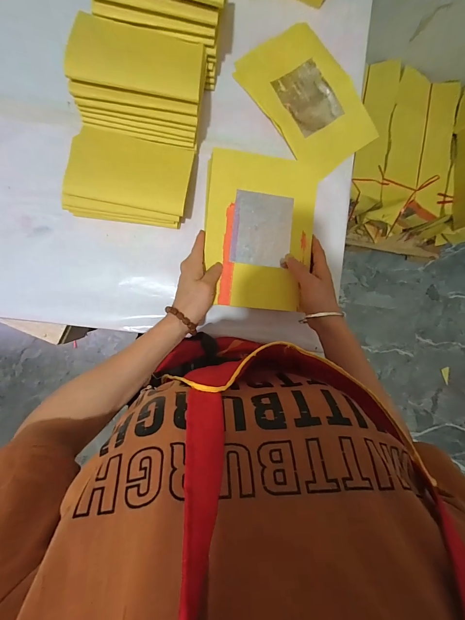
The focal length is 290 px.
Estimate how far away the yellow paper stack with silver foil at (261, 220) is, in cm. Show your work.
Edges: (259, 154), (259, 309)
Actual span: about 23.6 cm
Span in the image = 309 - 154 = 155 px
Depth = focal length * actual span / span in the image = 290 * 23.6 / 155 = 44.2 cm
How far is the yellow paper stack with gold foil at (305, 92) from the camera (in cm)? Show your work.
Edges: (264, 42), (350, 155)
Actual span: about 23.7 cm
Span in the image = sqrt((350 - 264)^2 + (155 - 42)^2) = 142 px
Depth = focal length * actual span / span in the image = 290 * 23.7 / 142 = 48.4 cm
